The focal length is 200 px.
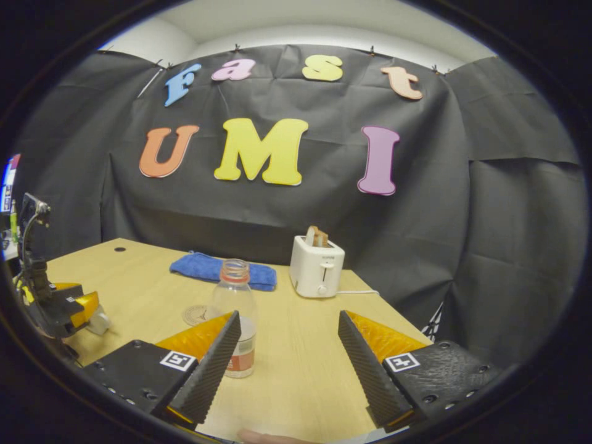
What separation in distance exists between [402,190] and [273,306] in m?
0.639

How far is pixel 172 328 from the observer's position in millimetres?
286

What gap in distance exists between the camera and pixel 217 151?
752 mm

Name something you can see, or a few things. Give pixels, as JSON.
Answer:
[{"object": "bottle", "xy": [246, 327]}, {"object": "teapot", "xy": [98, 320]}]

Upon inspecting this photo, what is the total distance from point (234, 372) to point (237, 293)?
149mm

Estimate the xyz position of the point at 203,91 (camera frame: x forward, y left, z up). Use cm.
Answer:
(74.8, 49.2, 80.3)

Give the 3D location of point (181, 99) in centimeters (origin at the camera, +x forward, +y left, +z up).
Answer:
(76.1, 63.8, 79.3)

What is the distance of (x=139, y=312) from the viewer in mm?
294

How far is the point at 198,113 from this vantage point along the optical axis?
2.485 feet

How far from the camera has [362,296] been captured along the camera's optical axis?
0.561 m

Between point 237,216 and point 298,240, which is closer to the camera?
point 298,240

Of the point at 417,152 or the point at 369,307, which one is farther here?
the point at 417,152

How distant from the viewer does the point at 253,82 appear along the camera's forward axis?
71.8 cm

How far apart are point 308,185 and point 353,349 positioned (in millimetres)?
681

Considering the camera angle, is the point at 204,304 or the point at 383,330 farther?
the point at 204,304

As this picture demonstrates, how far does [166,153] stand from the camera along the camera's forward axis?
0.766 meters

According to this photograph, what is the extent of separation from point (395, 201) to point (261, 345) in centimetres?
68.8

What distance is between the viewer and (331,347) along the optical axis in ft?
1.018
